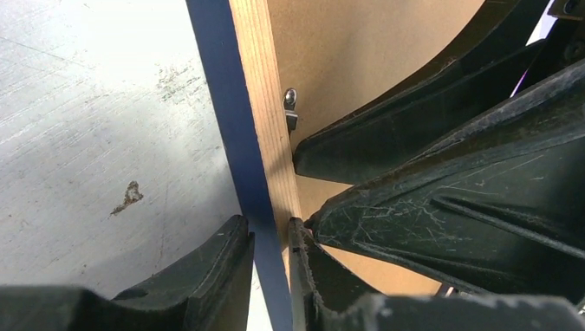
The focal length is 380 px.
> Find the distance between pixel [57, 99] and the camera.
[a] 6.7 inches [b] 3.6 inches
b
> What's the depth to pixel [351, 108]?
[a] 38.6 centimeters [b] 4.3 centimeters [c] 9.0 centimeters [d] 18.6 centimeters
d
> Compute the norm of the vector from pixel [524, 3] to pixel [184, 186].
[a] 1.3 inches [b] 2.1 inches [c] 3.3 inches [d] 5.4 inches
d
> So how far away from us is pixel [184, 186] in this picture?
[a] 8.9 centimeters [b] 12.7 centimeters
b
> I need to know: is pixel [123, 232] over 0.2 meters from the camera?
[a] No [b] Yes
a
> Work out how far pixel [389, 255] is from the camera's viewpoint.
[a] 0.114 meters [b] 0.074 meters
a
